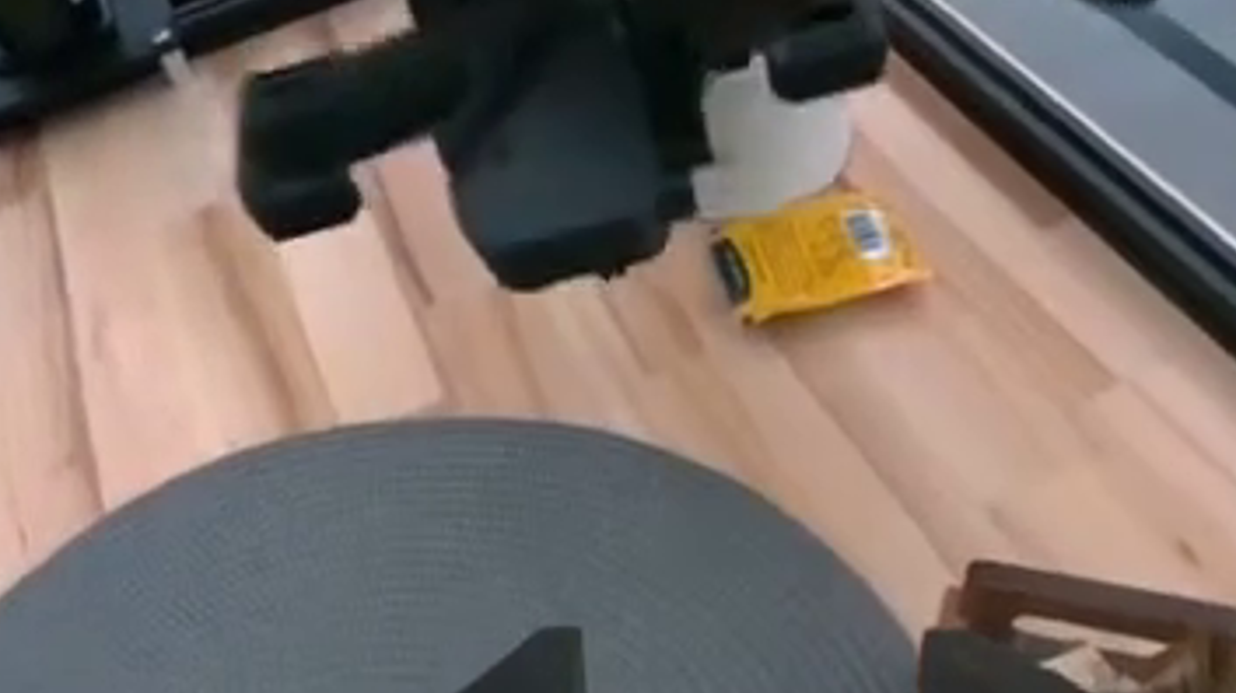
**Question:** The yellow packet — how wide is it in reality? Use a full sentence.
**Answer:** The yellow packet has a width of 69 millimeters.

